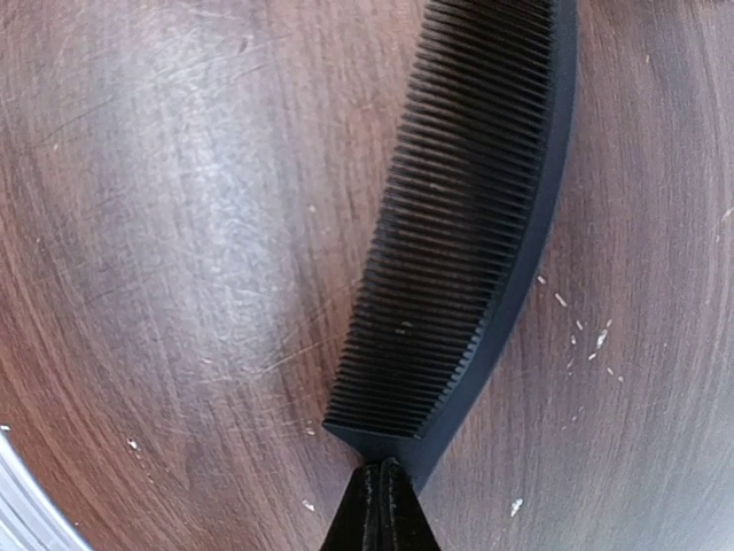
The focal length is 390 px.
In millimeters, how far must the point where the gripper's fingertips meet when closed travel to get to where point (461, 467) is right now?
23

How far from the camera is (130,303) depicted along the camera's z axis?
78 mm

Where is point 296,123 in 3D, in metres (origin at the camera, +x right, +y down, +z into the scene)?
(-0.014, -0.028, 0.067)

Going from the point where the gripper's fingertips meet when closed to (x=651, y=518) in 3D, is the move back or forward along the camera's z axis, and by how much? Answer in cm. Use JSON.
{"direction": "forward", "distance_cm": 2.5}

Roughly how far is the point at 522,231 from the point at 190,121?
0.229 feet

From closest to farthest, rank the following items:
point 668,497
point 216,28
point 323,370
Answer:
point 216,28 < point 323,370 < point 668,497

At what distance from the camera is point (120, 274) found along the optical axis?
75 mm

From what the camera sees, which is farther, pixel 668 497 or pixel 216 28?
pixel 668 497

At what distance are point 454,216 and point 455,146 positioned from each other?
0.014m

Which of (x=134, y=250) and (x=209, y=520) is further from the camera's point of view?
(x=209, y=520)

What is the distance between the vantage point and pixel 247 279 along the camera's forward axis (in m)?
0.077

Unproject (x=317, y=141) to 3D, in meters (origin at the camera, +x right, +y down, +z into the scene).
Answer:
(-0.010, -0.024, 0.069)

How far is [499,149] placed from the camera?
70 mm

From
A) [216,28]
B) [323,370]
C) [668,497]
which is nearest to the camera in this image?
[216,28]

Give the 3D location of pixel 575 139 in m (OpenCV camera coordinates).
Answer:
(0.042, -0.027, 0.069)

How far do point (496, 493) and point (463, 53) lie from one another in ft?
0.376

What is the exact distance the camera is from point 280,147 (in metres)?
0.069

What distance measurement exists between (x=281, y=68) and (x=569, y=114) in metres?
0.057

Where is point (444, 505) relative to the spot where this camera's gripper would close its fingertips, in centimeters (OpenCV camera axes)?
(2.0, 1.5, 0.8)

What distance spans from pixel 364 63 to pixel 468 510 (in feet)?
0.398

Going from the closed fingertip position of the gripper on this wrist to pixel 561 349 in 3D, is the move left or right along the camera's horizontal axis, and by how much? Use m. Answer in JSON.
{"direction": "right", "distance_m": 0.043}

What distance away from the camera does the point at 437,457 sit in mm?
93

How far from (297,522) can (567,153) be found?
0.405 feet

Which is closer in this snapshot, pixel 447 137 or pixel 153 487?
pixel 447 137

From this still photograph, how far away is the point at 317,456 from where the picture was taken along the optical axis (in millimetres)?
92

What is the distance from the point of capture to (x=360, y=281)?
3.05 inches

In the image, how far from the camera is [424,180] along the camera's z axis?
7.2 cm
